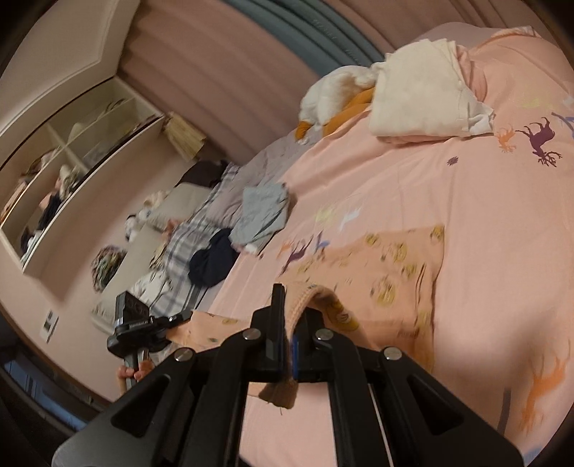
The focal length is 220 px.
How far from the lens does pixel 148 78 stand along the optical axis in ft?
3.692

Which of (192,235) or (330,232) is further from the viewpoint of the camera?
(192,235)

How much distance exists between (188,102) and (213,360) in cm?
174.1

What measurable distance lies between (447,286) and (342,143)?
0.454 meters

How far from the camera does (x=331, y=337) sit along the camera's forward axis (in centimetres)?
7.8

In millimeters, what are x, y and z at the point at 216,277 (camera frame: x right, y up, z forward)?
(-271, -154, 794)

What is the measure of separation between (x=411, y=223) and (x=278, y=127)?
4.057 feet

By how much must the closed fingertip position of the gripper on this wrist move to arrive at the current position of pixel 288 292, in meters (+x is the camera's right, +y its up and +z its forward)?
(-0.001, 0.008, -0.019)

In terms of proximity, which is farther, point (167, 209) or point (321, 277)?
point (167, 209)

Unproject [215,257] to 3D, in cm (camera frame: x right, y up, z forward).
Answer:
(-27.4, -7.8, 79.5)

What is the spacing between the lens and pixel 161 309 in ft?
2.594

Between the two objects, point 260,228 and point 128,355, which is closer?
point 128,355

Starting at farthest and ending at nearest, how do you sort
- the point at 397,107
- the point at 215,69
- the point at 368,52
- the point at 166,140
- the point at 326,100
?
1. the point at 166,140
2. the point at 215,69
3. the point at 368,52
4. the point at 326,100
5. the point at 397,107

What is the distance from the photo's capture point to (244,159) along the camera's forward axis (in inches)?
63.05

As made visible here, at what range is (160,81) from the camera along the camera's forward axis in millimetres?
1148

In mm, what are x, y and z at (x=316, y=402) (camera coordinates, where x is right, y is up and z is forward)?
(34, -207, 219)

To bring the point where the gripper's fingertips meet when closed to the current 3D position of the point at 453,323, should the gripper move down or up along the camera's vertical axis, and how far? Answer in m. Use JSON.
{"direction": "down", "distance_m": 0.050}

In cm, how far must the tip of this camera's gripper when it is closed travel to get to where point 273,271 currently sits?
41.6

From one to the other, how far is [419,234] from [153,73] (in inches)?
75.02

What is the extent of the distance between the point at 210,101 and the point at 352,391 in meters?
1.652

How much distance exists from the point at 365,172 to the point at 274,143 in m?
0.963

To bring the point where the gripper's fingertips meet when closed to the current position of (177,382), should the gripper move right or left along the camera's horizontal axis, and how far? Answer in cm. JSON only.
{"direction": "left", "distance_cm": 3.7}

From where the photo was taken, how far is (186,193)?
4.331 ft

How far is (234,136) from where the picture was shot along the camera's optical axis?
4.773 ft

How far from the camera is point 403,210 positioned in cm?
32.0

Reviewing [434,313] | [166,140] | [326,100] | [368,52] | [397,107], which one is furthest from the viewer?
[166,140]

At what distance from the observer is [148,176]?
1.405 m
